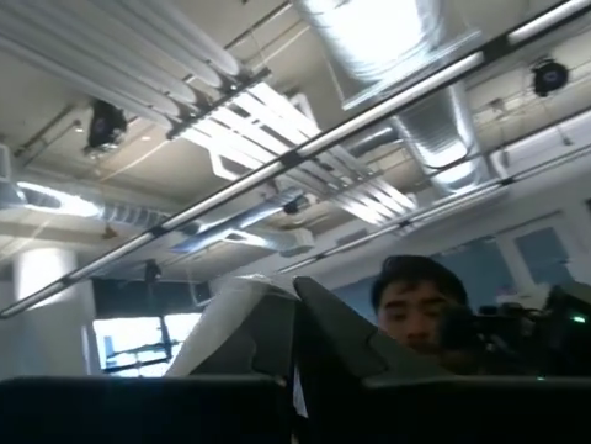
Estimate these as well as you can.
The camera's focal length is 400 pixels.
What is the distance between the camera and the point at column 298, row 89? Somewhere near 2.894 m.
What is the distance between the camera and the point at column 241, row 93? Somewhere near 2.241 m.
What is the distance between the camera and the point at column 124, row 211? Somewhere near 3.317 m.
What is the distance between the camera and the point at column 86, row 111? Somewhere near 2.618 m.
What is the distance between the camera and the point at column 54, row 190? Somewhere near 2.901 m.
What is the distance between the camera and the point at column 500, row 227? Somewhere near 5.330 m.
